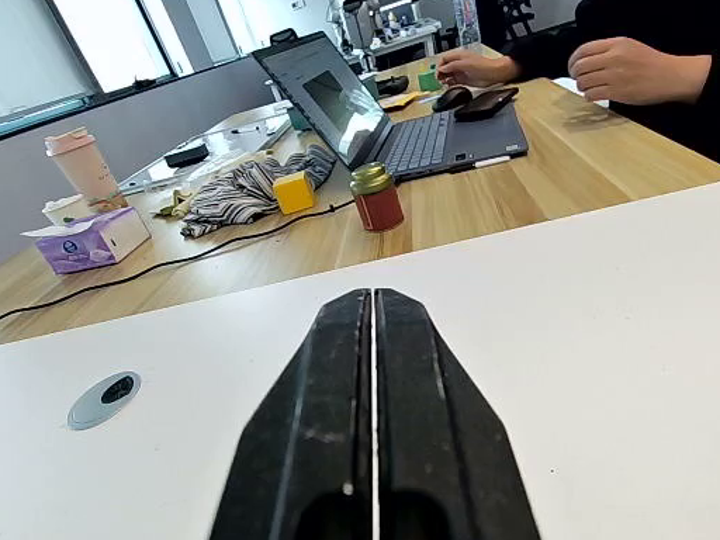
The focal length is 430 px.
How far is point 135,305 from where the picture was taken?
0.566 meters

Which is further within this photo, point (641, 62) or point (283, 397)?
point (641, 62)

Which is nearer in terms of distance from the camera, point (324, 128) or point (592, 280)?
point (592, 280)

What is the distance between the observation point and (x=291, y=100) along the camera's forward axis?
0.662 metres

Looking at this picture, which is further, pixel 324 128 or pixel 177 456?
pixel 324 128

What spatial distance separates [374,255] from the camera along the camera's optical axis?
488 mm

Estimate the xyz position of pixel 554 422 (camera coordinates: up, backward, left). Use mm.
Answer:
(-83, -229, -106)

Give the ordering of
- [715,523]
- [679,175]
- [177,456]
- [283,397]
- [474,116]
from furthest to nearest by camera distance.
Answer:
[474,116] → [679,175] → [177,456] → [715,523] → [283,397]

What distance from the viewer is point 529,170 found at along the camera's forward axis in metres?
0.556

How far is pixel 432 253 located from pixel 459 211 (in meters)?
0.118

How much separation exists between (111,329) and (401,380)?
0.523m

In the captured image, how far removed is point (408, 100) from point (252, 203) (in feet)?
2.211

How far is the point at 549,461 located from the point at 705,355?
0.114 meters

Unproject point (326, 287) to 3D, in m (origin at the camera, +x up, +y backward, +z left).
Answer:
(-0.018, -0.432, 0.033)

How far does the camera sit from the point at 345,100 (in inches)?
32.25

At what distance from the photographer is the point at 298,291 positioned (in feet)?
1.446

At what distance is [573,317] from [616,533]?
148 millimetres

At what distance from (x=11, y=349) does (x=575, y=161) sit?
0.741 m

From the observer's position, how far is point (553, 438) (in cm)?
22.2

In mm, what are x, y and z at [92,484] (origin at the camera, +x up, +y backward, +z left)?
(-148, -293, 185)

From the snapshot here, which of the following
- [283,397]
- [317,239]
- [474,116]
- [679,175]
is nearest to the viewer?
[283,397]

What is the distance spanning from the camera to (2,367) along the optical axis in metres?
0.496

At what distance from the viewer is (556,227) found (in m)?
0.399
